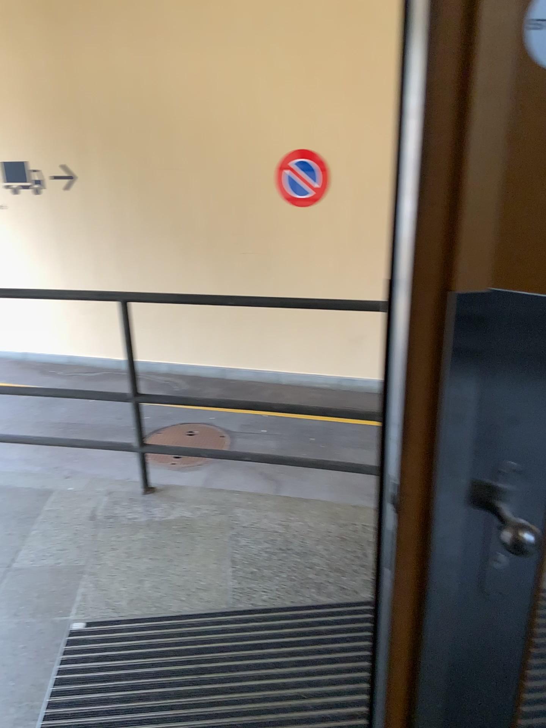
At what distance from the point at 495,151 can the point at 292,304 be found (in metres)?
1.69

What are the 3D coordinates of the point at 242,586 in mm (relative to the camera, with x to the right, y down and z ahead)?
(-108, 822, 2154)

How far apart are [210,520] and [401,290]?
1987mm

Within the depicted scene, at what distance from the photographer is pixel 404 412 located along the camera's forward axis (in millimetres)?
800

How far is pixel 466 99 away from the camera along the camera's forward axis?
651mm

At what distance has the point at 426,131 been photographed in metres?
0.68

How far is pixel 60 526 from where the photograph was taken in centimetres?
251

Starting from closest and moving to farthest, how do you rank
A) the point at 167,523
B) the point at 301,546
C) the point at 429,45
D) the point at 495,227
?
the point at 429,45, the point at 495,227, the point at 301,546, the point at 167,523

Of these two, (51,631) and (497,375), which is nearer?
(497,375)

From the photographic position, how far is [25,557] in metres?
2.33

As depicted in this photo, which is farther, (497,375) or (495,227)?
(497,375)

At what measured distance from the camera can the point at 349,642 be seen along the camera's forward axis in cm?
187

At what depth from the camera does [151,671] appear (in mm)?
1822

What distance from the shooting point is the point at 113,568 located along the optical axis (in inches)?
88.9

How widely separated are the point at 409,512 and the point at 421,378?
0.21m

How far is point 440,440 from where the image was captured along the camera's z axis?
0.81 metres

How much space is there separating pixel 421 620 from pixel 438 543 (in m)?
0.14

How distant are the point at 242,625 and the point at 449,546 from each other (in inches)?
51.1

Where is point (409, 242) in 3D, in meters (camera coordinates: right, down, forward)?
(0.16, -0.14, 0.71)

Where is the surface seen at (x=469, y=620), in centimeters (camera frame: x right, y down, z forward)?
(30, 41, 93)

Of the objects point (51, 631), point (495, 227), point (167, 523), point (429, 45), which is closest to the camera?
point (429, 45)

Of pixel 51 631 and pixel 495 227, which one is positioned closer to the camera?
pixel 495 227

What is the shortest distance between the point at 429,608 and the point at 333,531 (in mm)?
1560
